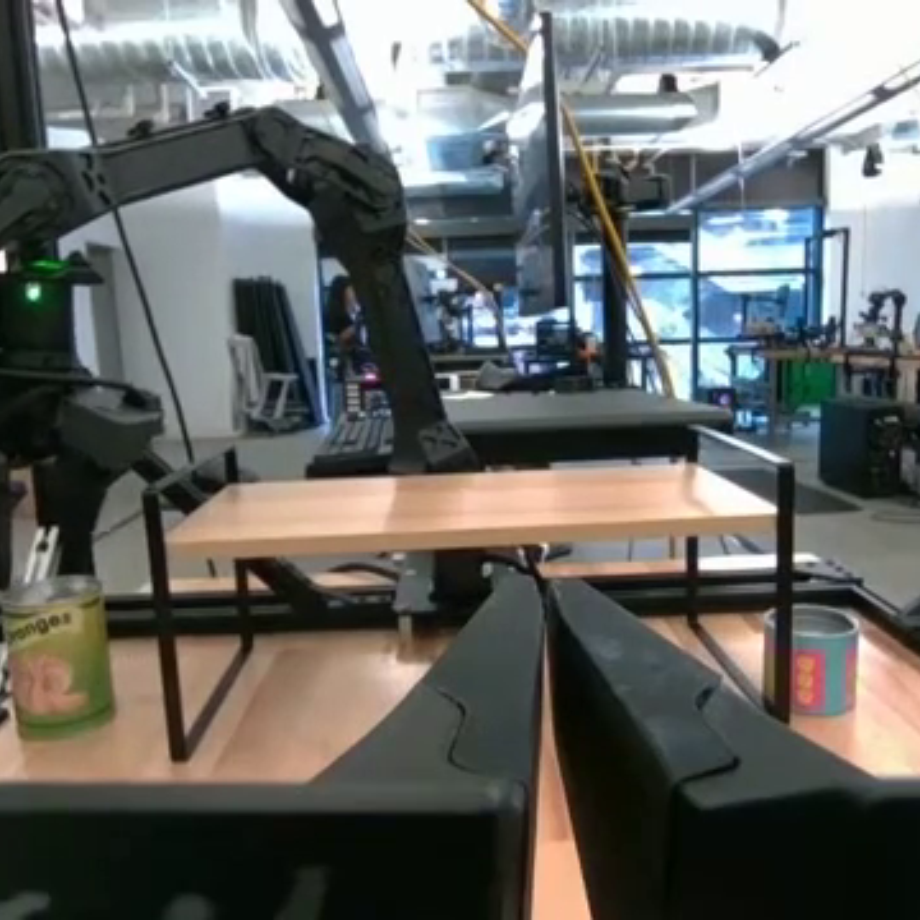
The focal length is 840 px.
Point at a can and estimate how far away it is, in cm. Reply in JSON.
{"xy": [57, 650], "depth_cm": 57.2}
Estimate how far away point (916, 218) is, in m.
5.380
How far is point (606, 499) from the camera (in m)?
0.594
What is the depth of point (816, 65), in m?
5.001
